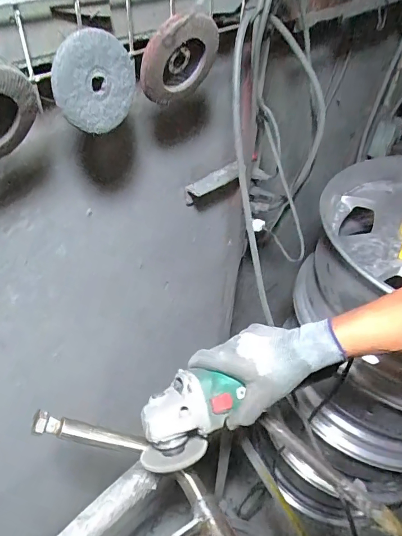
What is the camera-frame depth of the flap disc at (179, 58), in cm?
43.7
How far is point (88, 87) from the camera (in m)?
0.38
